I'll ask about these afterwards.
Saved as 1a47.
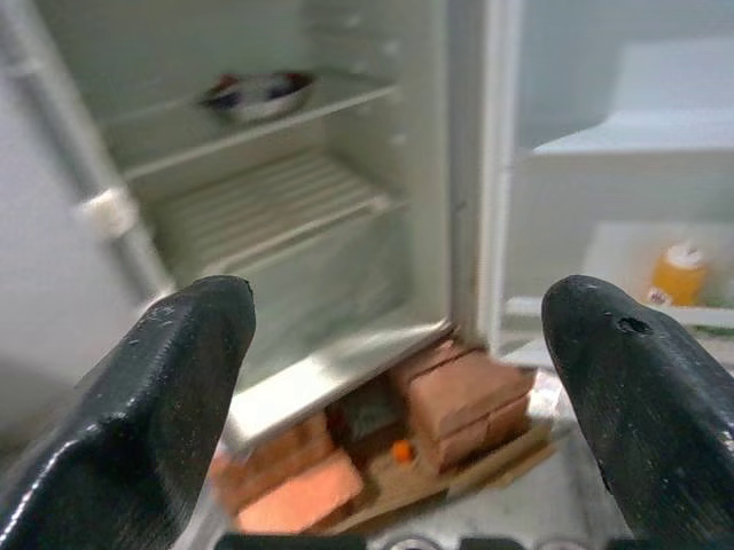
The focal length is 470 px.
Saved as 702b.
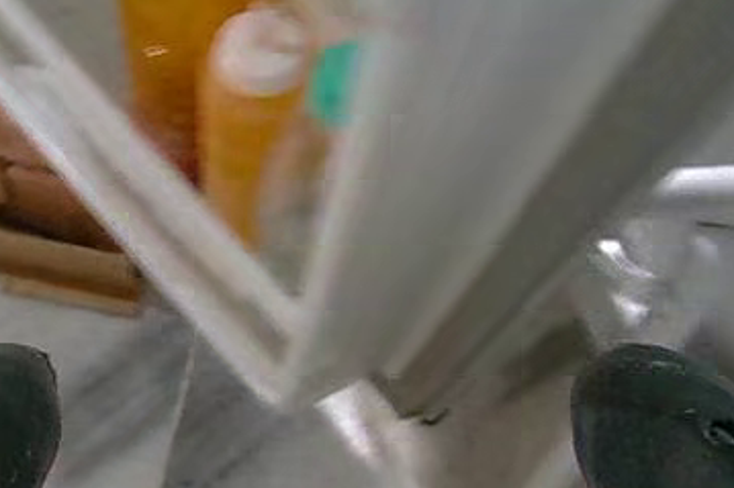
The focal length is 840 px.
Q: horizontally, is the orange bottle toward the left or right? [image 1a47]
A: right
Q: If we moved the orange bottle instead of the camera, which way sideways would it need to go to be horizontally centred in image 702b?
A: right
